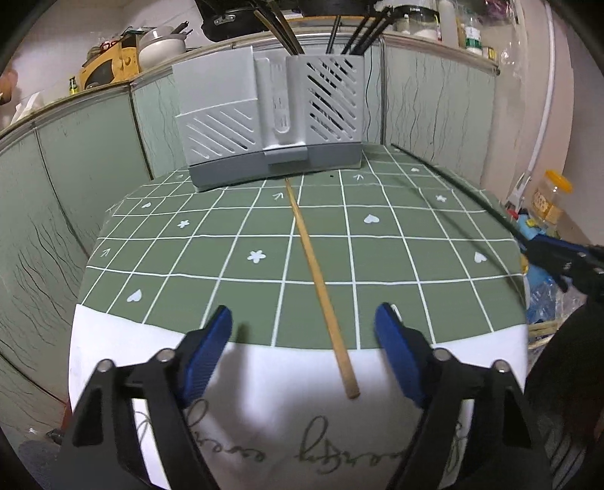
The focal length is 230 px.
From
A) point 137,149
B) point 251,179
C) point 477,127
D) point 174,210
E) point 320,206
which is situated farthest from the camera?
point 137,149

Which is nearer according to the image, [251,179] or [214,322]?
[214,322]

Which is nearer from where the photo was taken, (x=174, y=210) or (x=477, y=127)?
(x=174, y=210)

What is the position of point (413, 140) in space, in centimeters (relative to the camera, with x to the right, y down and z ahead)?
(36.2, -35.9, 63.3)

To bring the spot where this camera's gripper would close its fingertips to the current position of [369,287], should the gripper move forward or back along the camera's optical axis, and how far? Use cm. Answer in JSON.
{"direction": "forward", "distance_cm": 2.2}

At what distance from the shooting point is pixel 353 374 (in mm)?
107

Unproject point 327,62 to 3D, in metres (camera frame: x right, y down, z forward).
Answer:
(0.030, -0.223, 0.206)

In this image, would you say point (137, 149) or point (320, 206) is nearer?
point (320, 206)

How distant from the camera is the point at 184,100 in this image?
22.2 cm

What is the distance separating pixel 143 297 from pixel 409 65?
80.8 centimetres

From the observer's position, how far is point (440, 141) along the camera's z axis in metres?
0.617

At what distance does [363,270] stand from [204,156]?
23.6cm

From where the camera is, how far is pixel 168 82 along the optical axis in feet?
1.794

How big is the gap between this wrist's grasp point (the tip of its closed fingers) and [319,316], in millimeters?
15

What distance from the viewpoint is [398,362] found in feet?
0.273

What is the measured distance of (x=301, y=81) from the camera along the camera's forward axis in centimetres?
22.0

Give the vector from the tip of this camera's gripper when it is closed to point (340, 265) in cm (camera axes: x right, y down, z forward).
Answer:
(2.8, -2.4, 4.0)

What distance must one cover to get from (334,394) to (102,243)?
30.4 centimetres

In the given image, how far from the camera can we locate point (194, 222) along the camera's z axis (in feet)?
0.743

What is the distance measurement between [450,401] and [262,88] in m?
0.308

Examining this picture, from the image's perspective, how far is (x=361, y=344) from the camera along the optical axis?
12.3 cm

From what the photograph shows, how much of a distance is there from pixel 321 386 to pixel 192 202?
0.252 metres

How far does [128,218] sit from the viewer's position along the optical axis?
25.2cm

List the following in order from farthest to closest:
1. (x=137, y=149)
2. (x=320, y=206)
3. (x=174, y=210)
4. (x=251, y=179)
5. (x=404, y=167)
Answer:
(x=137, y=149) → (x=404, y=167) → (x=251, y=179) → (x=174, y=210) → (x=320, y=206)

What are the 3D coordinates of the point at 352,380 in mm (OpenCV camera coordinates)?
(26, 67, 105)

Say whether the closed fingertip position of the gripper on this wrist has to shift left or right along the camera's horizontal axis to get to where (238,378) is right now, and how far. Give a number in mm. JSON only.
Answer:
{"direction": "left", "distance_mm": 34}

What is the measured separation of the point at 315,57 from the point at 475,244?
0.875ft
